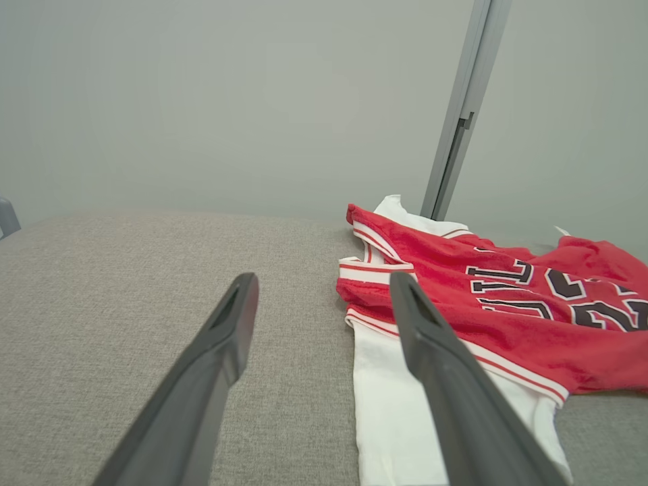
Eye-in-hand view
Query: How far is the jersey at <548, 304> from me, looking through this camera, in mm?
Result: ~291 millimeters
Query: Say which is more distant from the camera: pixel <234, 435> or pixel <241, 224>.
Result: pixel <241, 224>
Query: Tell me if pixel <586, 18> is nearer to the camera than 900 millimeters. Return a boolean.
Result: true
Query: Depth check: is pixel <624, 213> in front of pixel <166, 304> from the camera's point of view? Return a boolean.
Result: false
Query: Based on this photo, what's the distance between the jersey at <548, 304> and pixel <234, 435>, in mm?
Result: ~274 millimeters
